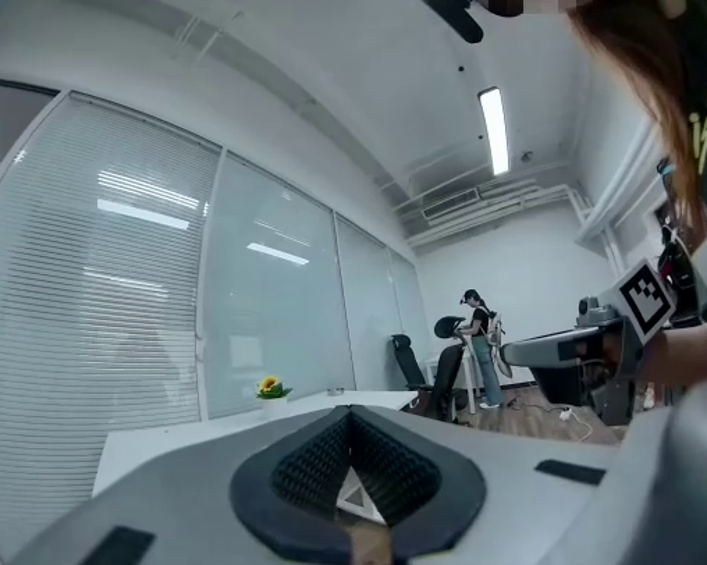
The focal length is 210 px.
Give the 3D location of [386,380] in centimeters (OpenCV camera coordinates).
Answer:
(31.8, 93.6, 186.6)

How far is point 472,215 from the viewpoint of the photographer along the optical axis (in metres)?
2.905

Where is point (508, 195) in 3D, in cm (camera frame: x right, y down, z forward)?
(227.1, -130.4, 259.7)

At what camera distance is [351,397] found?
1024mm

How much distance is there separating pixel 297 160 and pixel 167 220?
128.0cm

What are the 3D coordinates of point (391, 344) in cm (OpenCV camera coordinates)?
(40.8, 65.3, 213.9)

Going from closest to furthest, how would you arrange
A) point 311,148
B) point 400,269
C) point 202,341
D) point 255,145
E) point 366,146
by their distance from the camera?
point 202,341 < point 255,145 < point 311,148 < point 366,146 < point 400,269

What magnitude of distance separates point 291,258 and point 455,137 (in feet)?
8.585

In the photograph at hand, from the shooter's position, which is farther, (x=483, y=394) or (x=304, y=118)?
(x=483, y=394)

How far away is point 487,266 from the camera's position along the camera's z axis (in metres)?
3.066

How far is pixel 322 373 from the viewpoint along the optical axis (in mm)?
1275

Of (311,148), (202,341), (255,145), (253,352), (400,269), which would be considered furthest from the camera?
(400,269)

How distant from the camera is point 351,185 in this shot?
2.425 meters

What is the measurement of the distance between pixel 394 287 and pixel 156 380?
2429 mm

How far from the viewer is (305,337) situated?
1.258 metres

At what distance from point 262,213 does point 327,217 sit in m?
0.704

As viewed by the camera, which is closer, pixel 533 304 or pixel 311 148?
pixel 311 148

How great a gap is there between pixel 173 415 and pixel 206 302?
501mm

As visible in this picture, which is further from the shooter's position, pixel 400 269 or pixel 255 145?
pixel 400 269

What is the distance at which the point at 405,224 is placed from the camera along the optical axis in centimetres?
382.4

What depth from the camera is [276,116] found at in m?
1.626

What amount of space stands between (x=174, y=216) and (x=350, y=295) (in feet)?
4.428

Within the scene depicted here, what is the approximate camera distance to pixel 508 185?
102.81 inches
